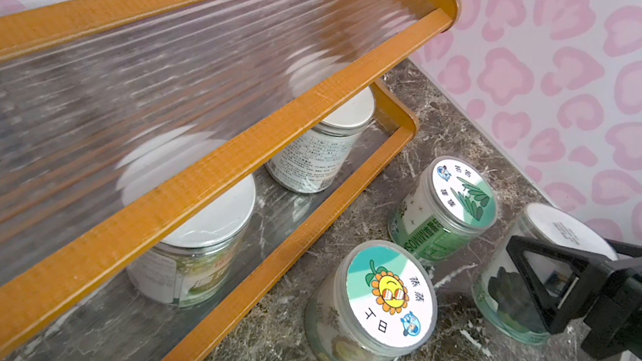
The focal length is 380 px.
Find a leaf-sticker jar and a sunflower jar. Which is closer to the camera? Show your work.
Leaf-sticker jar: pixel (448, 211), depth: about 36.6 cm
Sunflower jar: pixel (372, 311), depth: about 28.1 cm
Depths: 28.1 < 36.6
Answer: sunflower jar
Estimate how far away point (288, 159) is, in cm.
37.0
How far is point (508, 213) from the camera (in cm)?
53.6
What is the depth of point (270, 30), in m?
0.288
